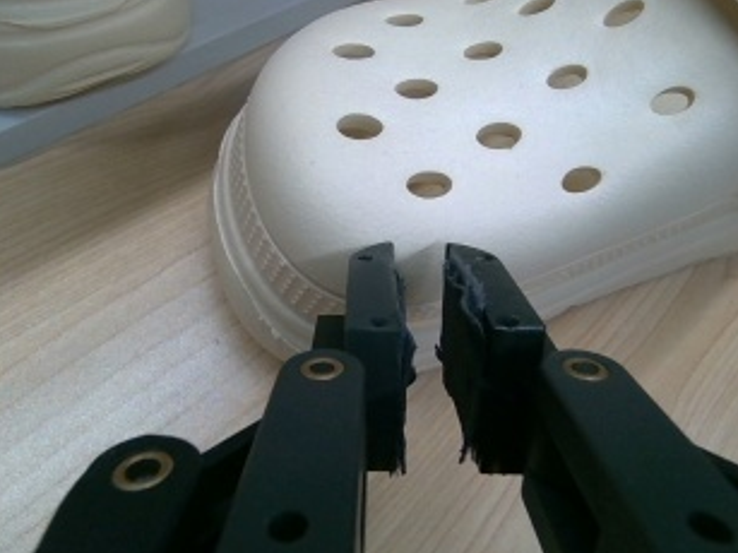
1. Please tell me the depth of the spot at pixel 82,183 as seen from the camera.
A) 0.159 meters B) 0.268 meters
A
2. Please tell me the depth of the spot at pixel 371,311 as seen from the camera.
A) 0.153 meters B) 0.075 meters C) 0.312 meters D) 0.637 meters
B
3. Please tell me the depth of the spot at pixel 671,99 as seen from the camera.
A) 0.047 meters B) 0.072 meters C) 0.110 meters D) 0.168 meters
C
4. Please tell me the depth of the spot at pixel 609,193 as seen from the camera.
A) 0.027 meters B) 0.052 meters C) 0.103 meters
C
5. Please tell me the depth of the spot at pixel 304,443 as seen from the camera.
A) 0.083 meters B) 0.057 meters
B
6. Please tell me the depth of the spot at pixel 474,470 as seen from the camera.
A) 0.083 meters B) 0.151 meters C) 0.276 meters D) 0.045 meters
B
